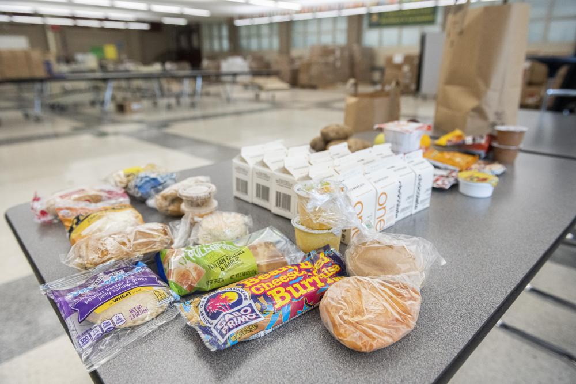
Query: How far does the camera sit from the brown paper bag at (x=371, y=109)? Answer in cm.
Result: Approximately 118.8 cm
Query: Give me the depth of the bread roll in plastic bag at (x=370, y=311). Answer in cm.
Result: Approximately 43.8 cm
Query: From where this photo was taken, how far away is the white milk carton at (x=359, y=200)? Answer in cm.
Result: Approximately 58.2 cm
Query: Find the distance between the white milk carton at (x=359, y=200) and the brown paper bag at (x=371, y=109). Answer in cm.
Result: Approximately 65.9 cm
Query: whats closer to the camera the surface at (x=496, y=53) or the surface at (x=292, y=256)
Result: The surface at (x=292, y=256)
